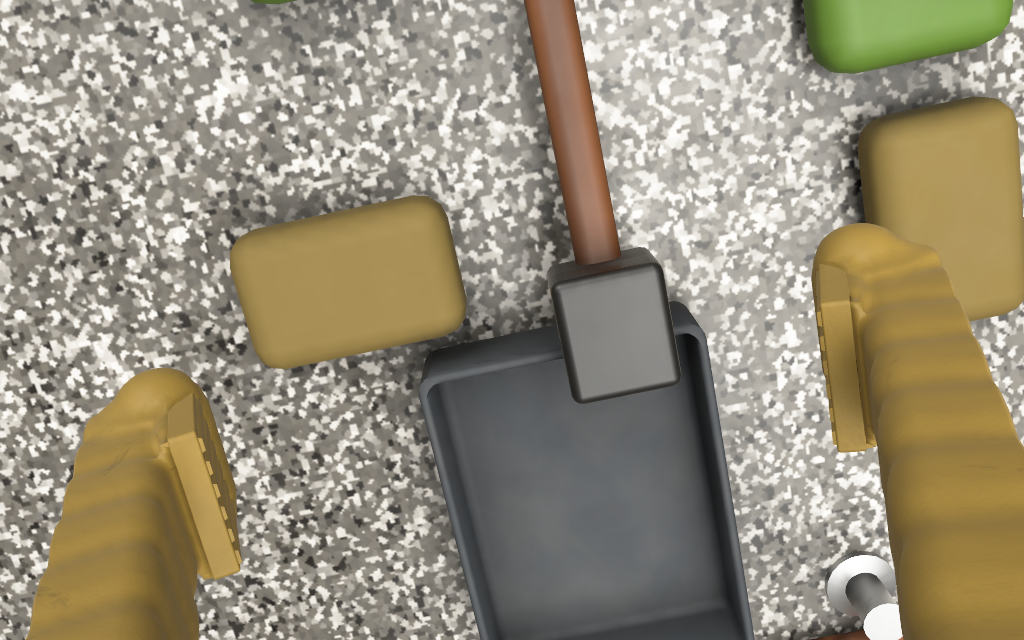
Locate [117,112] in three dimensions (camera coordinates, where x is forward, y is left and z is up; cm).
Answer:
(50.6, 20.5, 10.8)

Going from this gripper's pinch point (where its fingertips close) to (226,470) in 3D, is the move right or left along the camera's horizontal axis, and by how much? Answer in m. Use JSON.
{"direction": "left", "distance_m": 0.067}

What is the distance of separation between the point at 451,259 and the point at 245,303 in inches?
4.24

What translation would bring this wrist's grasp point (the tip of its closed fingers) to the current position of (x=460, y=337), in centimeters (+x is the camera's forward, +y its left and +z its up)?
(31.1, 3.0, 0.4)

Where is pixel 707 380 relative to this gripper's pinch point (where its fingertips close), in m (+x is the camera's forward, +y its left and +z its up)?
(0.267, -0.099, -0.018)

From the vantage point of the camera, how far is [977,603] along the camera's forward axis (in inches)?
3.91

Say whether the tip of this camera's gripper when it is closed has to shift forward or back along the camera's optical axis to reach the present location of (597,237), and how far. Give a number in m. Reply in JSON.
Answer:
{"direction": "forward", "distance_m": 0.225}

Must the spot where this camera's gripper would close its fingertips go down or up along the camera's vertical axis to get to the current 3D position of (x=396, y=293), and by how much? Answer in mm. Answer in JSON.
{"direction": "up", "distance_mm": 27}

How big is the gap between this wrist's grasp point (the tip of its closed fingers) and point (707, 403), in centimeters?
29.2

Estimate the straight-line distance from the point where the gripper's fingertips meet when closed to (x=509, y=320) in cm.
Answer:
30.9

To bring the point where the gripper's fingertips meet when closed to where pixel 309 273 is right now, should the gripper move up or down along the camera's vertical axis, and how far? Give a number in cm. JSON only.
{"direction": "up", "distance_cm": 3.7}

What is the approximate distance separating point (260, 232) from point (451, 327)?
0.109m

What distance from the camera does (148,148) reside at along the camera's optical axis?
512 millimetres

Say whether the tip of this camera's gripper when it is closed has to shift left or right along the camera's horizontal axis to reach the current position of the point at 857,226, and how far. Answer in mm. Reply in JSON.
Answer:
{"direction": "right", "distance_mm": 75}

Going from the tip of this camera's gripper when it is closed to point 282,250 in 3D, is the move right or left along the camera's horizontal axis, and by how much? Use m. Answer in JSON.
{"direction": "left", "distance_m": 0.116}

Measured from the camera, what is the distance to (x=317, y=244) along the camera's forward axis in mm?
488

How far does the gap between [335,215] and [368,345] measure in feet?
0.226

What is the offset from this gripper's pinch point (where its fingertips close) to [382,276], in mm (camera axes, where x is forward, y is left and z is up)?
(259, 66, 35)

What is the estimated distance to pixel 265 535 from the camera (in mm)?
577

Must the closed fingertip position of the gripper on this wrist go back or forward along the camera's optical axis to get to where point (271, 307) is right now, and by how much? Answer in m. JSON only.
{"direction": "forward", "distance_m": 0.263}
